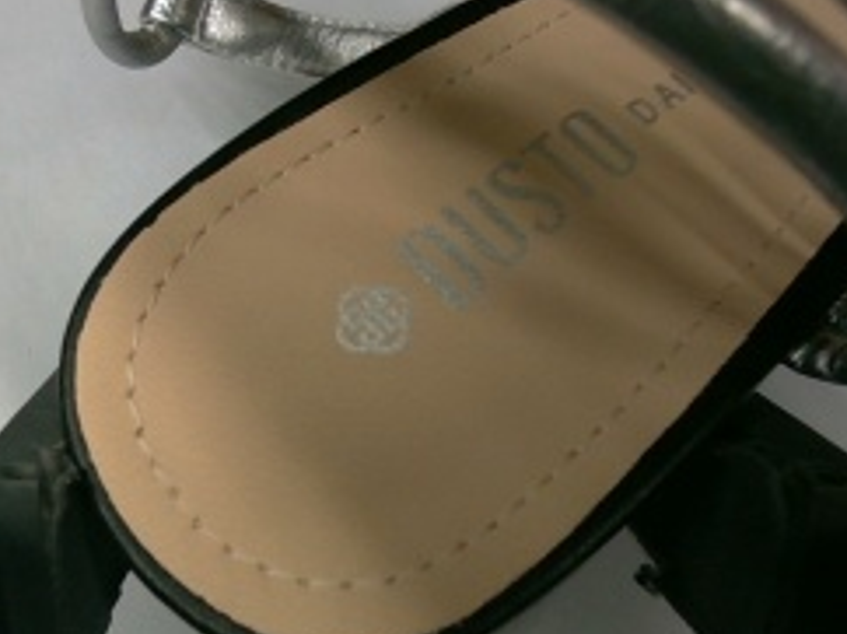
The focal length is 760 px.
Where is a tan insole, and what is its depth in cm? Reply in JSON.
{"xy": [414, 320], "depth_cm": 7.5}
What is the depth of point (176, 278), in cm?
7.6
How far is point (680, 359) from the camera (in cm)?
7.5
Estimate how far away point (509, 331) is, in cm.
7.5
